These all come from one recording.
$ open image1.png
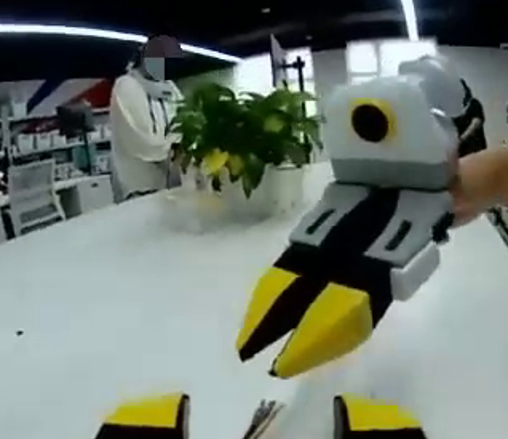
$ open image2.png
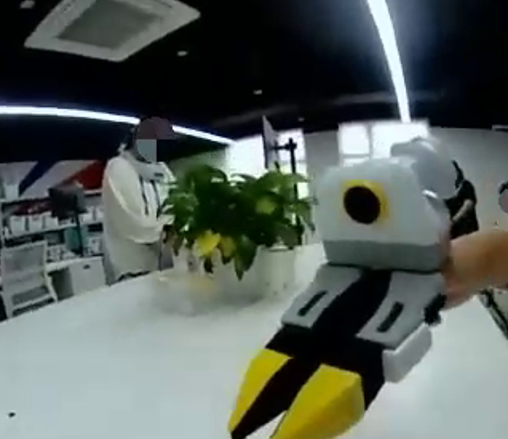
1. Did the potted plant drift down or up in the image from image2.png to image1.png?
up
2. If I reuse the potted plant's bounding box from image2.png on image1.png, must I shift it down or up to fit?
up
